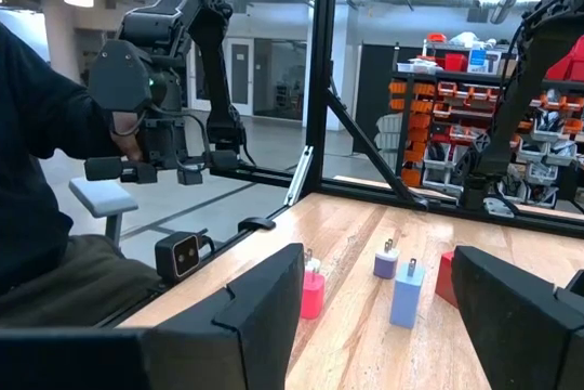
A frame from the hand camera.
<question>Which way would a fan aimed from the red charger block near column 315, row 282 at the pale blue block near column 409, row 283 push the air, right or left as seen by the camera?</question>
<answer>Right</answer>
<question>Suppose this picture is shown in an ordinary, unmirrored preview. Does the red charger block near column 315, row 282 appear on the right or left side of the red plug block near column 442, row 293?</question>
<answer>Left</answer>
